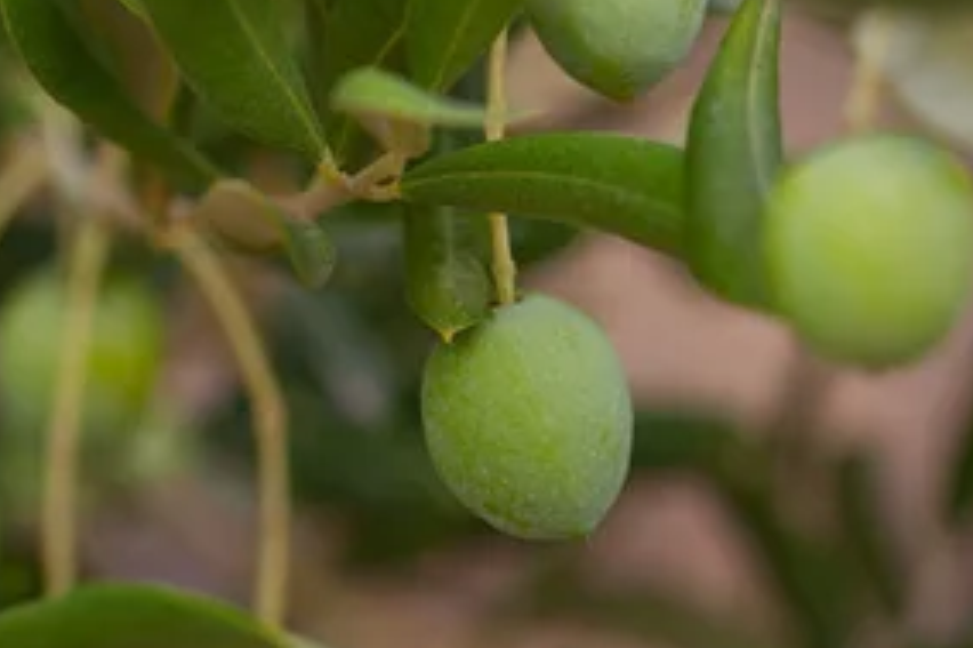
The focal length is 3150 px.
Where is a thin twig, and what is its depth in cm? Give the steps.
Position in the image: (262, 423)
Edges: (196, 238), (282, 622)
Span in the image = √((282 - 196)² + (622 - 238)²) = 394 px
True span ≈ 4.3 cm
Distance = focal length × true span / span in the image = 3150 × 4.3 / 394 = 34.4 cm
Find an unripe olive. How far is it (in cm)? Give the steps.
Position in the image: (532, 420)
Edges: (512, 306), (556, 540)
Span in the image = √((556 - 512)² + (540 - 306)²) = 238 px
True span ≈ 2.0 cm
Distance = focal length × true span / span in the image = 3150 × 2.0 / 238 = 26.5 cm
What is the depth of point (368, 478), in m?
0.45
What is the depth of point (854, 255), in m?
0.24
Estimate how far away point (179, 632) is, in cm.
26.5
